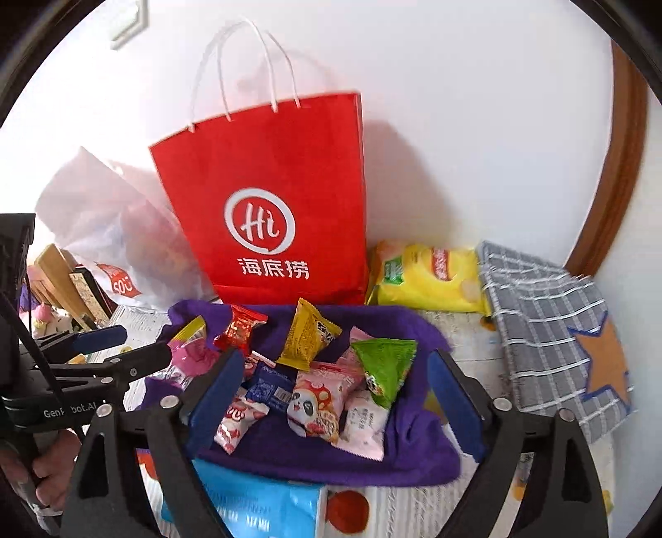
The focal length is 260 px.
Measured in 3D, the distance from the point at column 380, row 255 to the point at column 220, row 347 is 0.260 meters.
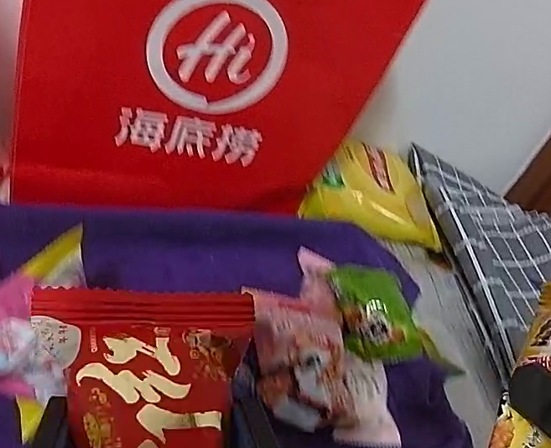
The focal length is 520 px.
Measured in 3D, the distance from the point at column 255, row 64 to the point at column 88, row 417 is 0.252 meters.
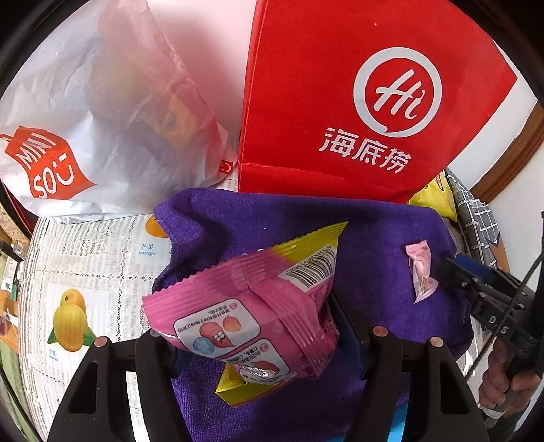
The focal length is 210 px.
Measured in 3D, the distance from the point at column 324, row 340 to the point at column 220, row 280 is 0.048 meters.
